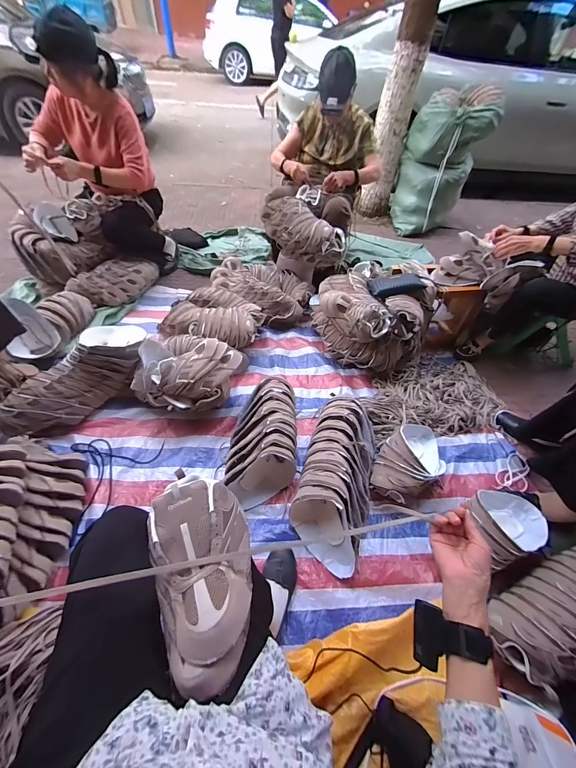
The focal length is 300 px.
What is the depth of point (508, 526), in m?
0.850
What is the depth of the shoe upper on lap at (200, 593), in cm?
44.0
